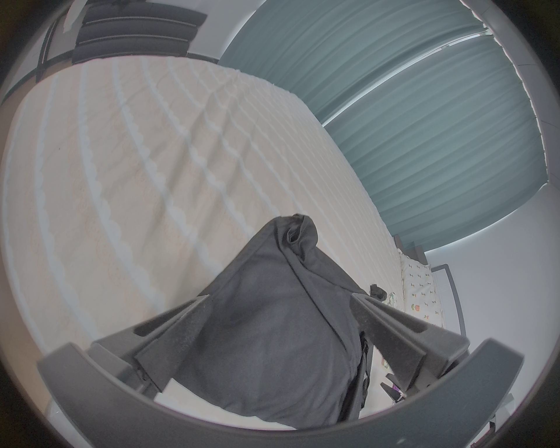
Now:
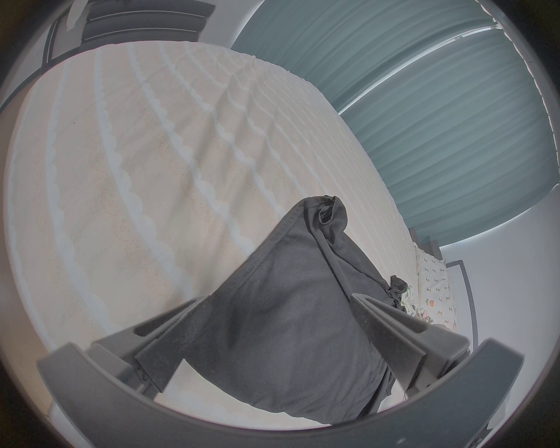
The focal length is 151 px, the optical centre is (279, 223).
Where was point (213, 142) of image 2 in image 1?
[185, 167]
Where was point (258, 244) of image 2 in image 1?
[225, 264]
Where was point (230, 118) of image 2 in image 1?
[204, 140]
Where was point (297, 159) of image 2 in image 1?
[271, 177]
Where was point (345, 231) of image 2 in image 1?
[317, 246]
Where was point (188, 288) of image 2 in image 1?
[162, 305]
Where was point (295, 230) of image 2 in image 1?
[264, 249]
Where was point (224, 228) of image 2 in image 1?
[193, 251]
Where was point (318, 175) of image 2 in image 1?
[293, 191]
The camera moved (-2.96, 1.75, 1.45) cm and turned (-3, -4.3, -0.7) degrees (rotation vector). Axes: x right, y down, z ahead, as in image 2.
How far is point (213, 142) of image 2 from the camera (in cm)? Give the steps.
Match in image 1: (185, 167)
Lens distortion: too large to triangulate
Depth by eye ~ 18.0 cm
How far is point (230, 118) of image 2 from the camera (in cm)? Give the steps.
Match in image 1: (204, 140)
Lens distortion: too large to triangulate
Depth by eye ~ 21.5 cm
